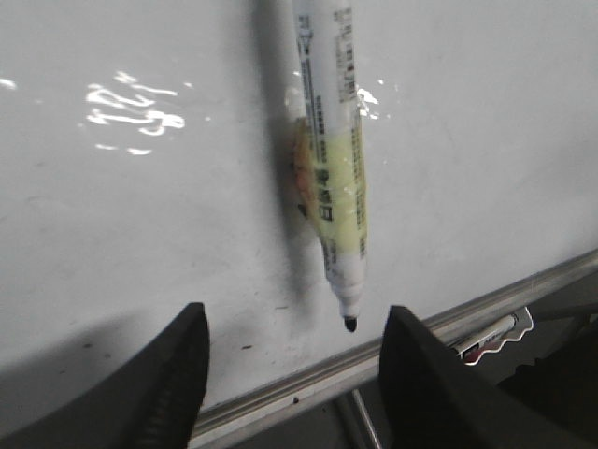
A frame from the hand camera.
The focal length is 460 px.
Distance of the board at 140,234 from the lens (mm)? Roughly is fine. Answer in JSON. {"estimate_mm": 133}
Tell me the distance from the camera to the spot at 18,50. Measure in mm. Roughly is fine. Answer in JSON. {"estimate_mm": 103}
depth check: the marker at 334,188 vs the spot at 391,172, which is farther
Answer in JSON. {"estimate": "spot at 391,172"}
the spot at 234,357 vs the spot at 206,53, which is further away
Answer in JSON. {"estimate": "spot at 234,357"}
In the actual world, the board at 140,234 is how far from the marker at 334,188 (mm)? Roughly is fine. Answer in JSON. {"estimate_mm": 61}
Range to the spot at 229,164 (mm)? Roughly is fine. Answer in JSON. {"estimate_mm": 143}
Taking depth into account, what's the distance between the spot at 329,201 and the spot at 18,50 (mm)? Roughly is fine. Answer in JSON. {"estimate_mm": 93}
